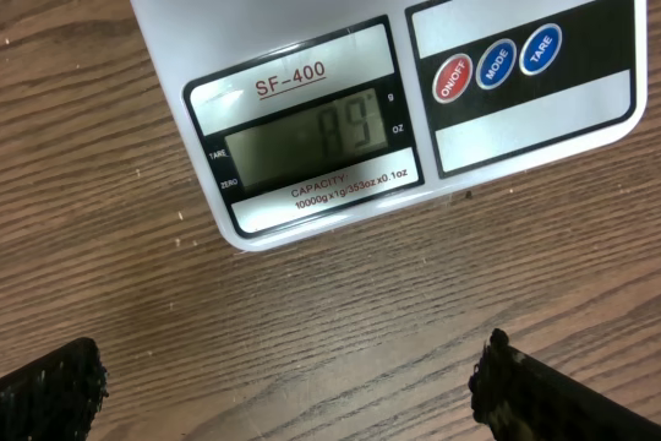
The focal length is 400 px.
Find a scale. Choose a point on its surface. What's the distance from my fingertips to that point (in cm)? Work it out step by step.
Where the fingertips would meet: pixel (293, 362), depth ≈ 9.5 cm
Scale: pixel (360, 105), depth ≈ 12.9 cm
Forward = object depth − fingertip depth = 12.9 − 9.5 = 3.4 cm
Right of the fingertips ≈ 2.1 cm
Down from the fingertips ≈ -7.1 cm
Total distance = √(forward² + right² + down²) = √(3.4² + 2.1² + (-7.1)²) = 8.1 cm
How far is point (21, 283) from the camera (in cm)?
16.2
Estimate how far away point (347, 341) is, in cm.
16.7
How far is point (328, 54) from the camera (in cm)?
12.4
